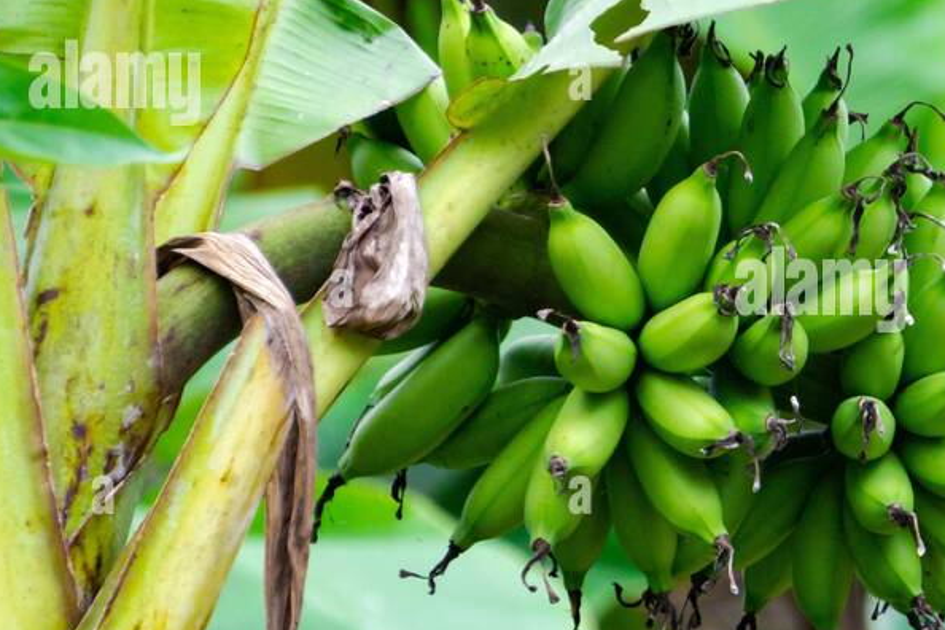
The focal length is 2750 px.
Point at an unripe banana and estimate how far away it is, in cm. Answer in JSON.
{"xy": [495, 493], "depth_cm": 155.2}
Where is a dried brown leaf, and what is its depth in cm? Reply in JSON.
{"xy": [291, 562], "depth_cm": 141.2}
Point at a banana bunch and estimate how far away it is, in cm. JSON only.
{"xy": [770, 358], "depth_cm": 151.9}
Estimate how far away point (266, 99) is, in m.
1.553
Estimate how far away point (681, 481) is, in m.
1.513
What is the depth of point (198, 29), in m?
1.544
